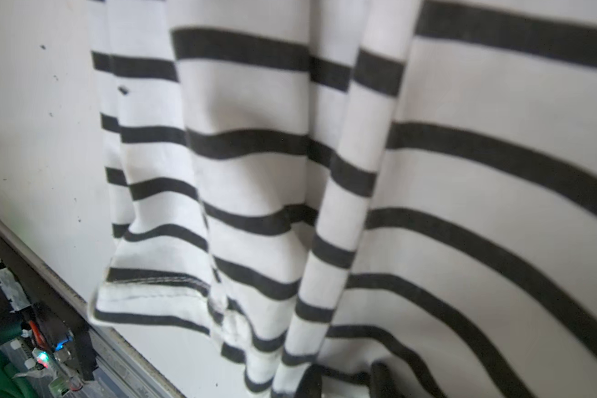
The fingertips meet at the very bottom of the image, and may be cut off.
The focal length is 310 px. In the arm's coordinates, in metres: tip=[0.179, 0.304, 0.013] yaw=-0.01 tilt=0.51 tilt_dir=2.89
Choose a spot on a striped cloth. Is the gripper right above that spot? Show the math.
Striped cloth: pixel (437, 152)
Where the gripper would land: (352, 365)
Offset right in the image ≈ 0.021 m
Offset up in the image ≈ 0.068 m
Image right, in the arm's axes = (cos(yaw), sin(yaw)) = (cos(-0.01), sin(-0.01)) = (1.000, -0.010)
Image up, in the arm's axes = (-sin(yaw), cos(yaw)) = (0.010, 1.000)
Move = offset right × image right + offset up × image up = 0.021 × (1.000, -0.010) + 0.068 × (0.010, 1.000) = (0.022, 0.068) m
Target = tip + move = (0.179, 0.304) + (0.022, 0.068) = (0.201, 0.372) m
Distance to move = √(0.022² + 0.068²) = 0.071 m
Lined up (within 0.02 m)? 0.071 ≥ 0.02, so no
